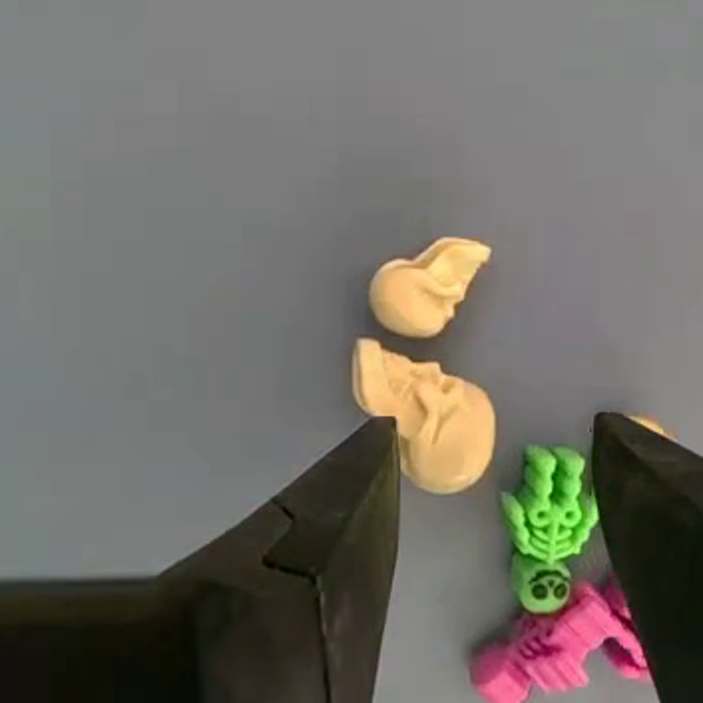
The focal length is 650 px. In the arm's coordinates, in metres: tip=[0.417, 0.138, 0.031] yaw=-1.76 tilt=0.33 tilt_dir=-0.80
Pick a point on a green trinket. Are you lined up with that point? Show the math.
Green trinket: at (548, 514)
Going straight down, the gripper lands at: (463, 435)
Offset right in the picture ≈ 0.021 m
Offset up in the picture ≈ -0.019 m
Picture right, in the arm's axes = (cos(yaw), sin(yaw)) = (cos(-1.76), sin(-1.76)) = (-0.188, -0.982)
Picture up, in the arm's axes = (-sin(yaw), cos(yaw)) = (0.982, -0.188)
Move = offset right × picture right + offset up × picture up = 0.021 × (-0.188, -0.982) + (-0.019) × (0.982, -0.188) = (-0.023, -0.017) m
Goal = tip + move = (0.417, 0.138) + (-0.023, -0.017) = (0.394, 0.121) m
Distance to move = √((-0.023)² + (-0.017)²) = 0.029 m
Lined up (within 0.02 m)? 0.029 ≥ 0.02, so no
